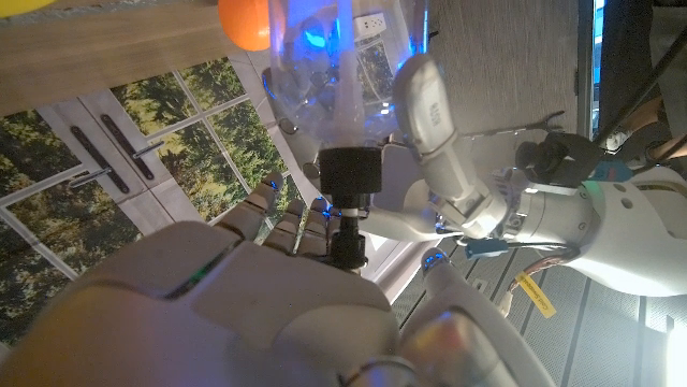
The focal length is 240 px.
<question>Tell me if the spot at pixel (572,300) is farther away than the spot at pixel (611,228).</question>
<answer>Yep</answer>
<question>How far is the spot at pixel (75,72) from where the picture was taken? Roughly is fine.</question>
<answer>Approximately 13 inches</answer>
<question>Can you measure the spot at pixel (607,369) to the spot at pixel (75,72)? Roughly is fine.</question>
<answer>Approximately 76 inches</answer>
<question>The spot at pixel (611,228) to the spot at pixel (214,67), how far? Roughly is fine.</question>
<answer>Approximately 26 inches</answer>
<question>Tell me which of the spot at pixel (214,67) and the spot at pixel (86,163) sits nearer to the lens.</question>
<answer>The spot at pixel (86,163)</answer>
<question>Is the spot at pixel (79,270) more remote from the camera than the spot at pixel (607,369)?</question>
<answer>Nope</answer>
